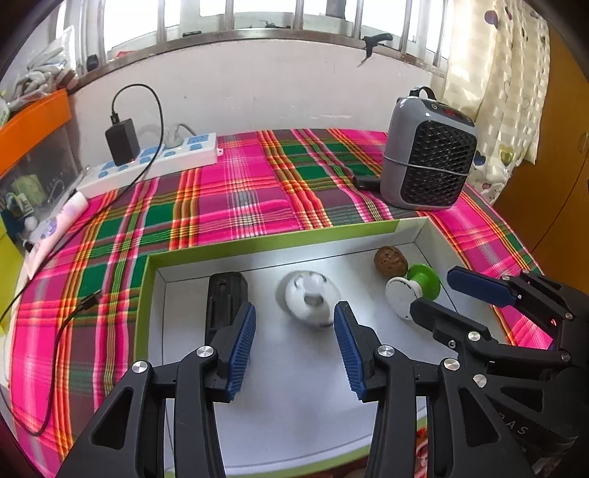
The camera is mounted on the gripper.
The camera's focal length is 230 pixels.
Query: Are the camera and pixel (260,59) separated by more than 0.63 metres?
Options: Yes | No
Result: No
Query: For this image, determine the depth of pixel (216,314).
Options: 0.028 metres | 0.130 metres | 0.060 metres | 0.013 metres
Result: 0.130 metres
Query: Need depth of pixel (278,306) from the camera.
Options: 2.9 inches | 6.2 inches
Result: 6.2 inches
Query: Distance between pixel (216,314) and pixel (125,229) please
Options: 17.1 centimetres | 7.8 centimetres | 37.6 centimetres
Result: 17.1 centimetres
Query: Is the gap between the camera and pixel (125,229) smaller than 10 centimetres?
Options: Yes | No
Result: No
